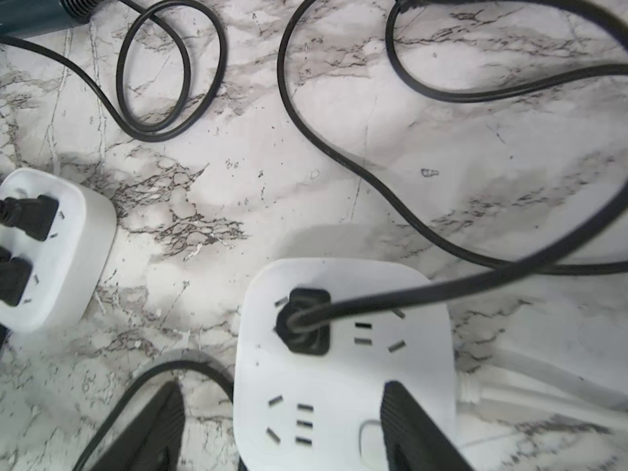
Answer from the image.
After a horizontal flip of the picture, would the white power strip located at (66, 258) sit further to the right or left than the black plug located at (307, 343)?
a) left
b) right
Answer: b
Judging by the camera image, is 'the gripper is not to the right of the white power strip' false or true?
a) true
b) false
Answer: b
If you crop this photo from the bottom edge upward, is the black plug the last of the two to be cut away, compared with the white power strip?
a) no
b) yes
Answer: a
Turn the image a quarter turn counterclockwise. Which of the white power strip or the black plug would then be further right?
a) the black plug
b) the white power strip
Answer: a
